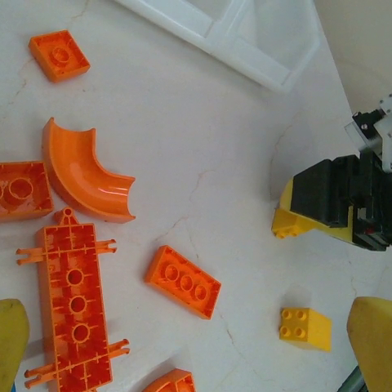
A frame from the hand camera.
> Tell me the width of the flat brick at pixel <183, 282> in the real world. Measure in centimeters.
About 3.3 centimeters, judging by the image.
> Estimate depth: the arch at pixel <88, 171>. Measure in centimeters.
Somewhere near 22.2 centimeters.
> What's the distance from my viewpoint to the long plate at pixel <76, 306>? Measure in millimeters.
Its depth is about 189 millimeters.
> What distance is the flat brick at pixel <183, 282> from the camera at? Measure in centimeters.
25.6 centimeters, roughly.
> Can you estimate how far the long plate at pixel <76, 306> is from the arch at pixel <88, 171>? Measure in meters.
It comes to 0.089 meters.
